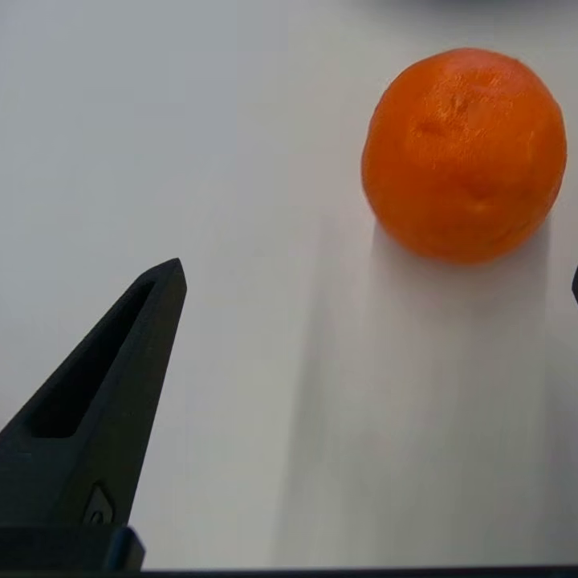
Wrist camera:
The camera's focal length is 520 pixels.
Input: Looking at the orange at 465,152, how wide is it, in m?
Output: 0.067 m
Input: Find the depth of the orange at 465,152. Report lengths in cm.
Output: 16.2 cm
